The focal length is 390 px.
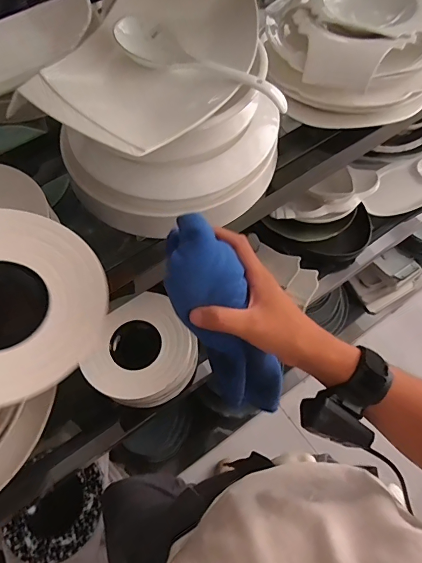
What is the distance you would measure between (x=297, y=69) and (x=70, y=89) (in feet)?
1.094

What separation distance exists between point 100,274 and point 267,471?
30.2 cm

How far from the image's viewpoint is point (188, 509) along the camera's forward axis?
1.799 ft

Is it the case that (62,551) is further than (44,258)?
Yes

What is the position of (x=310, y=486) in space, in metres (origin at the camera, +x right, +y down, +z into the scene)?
(0.104, 0.214, 0.411)

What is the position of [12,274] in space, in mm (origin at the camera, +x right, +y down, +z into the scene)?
(-186, -7, 368)

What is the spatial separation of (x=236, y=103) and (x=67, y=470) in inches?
43.59

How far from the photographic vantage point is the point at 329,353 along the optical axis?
1.148 ft

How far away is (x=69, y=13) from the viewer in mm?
648

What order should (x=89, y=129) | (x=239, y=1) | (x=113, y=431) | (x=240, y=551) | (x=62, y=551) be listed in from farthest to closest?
(x=113, y=431) → (x=62, y=551) → (x=239, y=1) → (x=89, y=129) → (x=240, y=551)

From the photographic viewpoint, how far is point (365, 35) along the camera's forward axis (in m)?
0.575

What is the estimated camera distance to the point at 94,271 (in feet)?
1.298

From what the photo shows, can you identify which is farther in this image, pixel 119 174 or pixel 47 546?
pixel 47 546

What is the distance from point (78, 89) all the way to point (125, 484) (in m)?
0.688

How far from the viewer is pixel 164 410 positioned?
119.1 centimetres

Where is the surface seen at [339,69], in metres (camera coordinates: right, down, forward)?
(0.185, -0.305, 0.566)

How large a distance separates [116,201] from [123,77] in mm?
156

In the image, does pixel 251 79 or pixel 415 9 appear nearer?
pixel 251 79

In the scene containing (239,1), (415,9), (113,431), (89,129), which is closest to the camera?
(89,129)

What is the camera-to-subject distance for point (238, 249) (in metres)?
0.372

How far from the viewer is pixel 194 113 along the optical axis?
0.431m

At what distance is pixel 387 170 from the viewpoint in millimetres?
975
